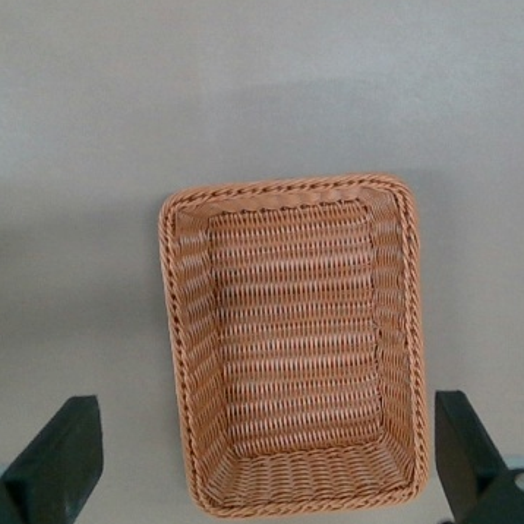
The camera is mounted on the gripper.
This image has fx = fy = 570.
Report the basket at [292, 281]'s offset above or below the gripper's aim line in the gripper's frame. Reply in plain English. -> You'd move 3.1 inches down.
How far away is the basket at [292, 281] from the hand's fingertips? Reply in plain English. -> It's 17.1 inches.
